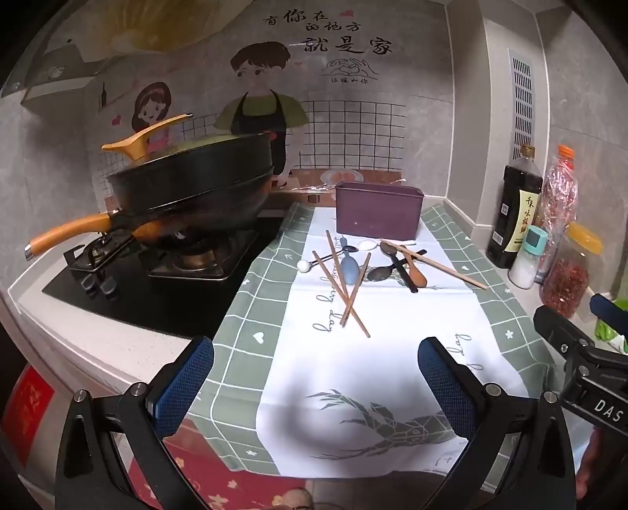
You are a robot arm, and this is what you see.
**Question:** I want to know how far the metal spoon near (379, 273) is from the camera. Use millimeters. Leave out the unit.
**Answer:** 406

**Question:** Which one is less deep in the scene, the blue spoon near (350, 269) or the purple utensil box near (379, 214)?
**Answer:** blue spoon

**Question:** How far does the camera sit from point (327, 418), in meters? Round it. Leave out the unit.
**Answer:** 0.20

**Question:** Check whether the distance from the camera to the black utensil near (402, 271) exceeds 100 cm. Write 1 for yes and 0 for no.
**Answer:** 0

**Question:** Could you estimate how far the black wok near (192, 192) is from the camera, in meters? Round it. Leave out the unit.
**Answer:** 0.28

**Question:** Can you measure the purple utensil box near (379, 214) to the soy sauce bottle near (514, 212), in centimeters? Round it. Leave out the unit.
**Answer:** 29

